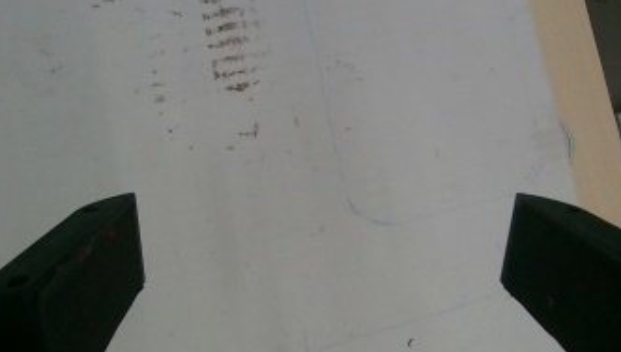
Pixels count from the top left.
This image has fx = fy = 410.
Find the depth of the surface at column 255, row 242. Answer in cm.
27.6 centimetres

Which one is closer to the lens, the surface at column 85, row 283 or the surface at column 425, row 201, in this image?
the surface at column 85, row 283

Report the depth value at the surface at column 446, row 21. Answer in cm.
34.4 centimetres

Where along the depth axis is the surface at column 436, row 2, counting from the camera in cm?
34.4 centimetres

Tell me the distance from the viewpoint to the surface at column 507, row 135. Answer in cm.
34.7 centimetres

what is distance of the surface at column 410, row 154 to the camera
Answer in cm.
31.9 centimetres

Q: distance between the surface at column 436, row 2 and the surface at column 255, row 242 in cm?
24.5 centimetres

